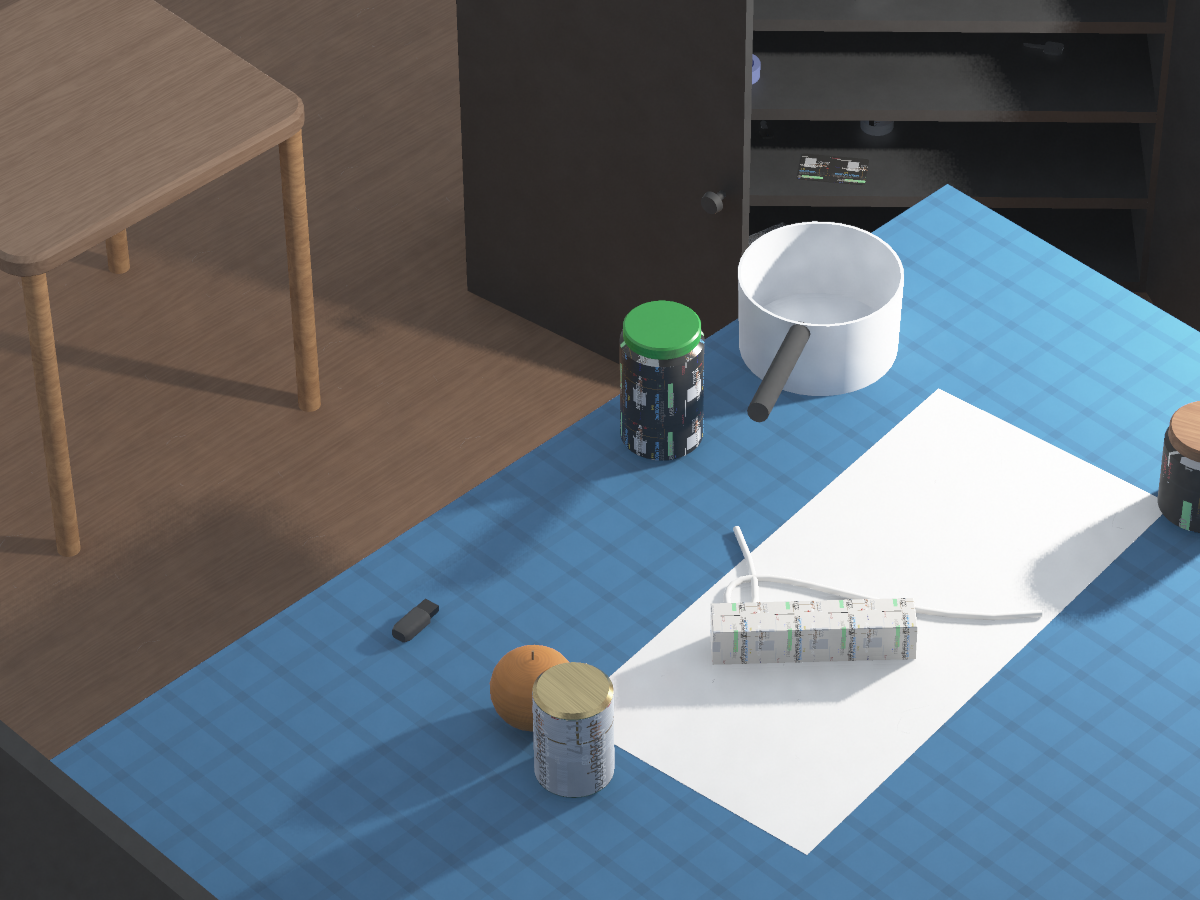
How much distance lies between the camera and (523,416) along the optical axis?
5.07 m

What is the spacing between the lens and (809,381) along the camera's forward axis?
4.16m

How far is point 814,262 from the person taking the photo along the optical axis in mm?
4263

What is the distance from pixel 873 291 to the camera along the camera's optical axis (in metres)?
4.25

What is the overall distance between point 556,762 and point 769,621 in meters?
0.27

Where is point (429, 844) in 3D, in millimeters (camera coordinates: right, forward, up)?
(-155, 3708, -359)

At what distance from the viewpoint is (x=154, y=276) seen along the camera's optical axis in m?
5.28

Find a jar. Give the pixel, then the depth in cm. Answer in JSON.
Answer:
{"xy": [661, 380], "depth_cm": 402.0}

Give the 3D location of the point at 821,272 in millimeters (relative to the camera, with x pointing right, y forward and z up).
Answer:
(232, 4271, 186)

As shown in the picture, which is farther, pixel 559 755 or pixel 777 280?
pixel 777 280

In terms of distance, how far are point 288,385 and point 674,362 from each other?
1198 millimetres

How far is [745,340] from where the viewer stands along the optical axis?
164.87 inches

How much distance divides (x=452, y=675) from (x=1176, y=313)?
5.212 feet

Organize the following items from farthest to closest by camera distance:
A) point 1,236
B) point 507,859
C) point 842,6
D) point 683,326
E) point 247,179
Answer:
point 247,179 → point 842,6 → point 1,236 → point 683,326 → point 507,859

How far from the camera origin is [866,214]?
210.08 inches

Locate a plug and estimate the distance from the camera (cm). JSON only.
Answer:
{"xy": [414, 621], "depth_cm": 390.6}

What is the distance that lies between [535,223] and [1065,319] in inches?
39.86

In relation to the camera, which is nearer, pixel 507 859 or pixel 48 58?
pixel 507 859

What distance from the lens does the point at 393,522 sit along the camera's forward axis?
492.2cm
